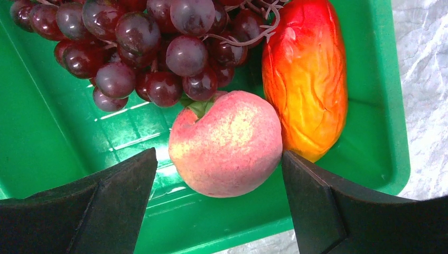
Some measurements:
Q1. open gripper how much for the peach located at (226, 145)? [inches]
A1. 3

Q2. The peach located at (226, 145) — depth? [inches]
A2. 5

